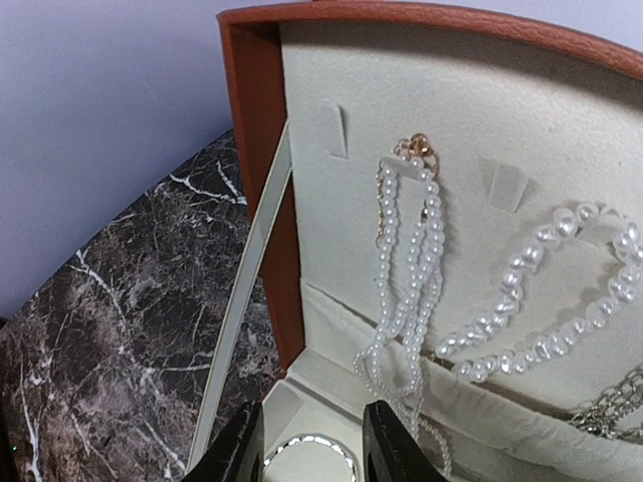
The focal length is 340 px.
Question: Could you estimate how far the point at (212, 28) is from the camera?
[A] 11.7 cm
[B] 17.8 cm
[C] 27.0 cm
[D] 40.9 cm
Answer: [D]

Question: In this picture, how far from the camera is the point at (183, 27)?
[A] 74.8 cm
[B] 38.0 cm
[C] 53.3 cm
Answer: [B]

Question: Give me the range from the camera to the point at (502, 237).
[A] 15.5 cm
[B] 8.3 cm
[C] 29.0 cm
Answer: [B]

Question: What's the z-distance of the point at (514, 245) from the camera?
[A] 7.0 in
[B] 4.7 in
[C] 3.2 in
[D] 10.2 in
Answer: [C]

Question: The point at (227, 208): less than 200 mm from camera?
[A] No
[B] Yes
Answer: [A]

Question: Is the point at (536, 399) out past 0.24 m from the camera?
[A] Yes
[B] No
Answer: [B]

